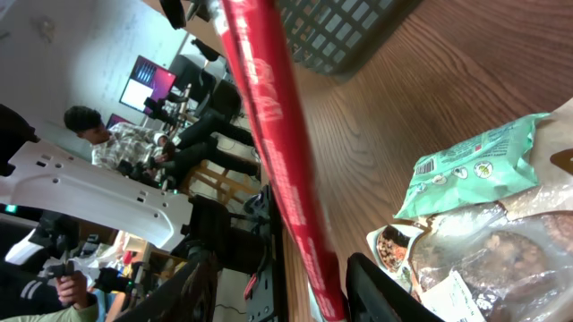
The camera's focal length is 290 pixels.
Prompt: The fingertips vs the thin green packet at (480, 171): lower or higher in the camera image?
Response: lower

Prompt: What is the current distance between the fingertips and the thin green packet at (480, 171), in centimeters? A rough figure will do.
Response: 18 centimeters

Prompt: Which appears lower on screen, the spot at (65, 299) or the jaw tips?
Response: the spot at (65, 299)

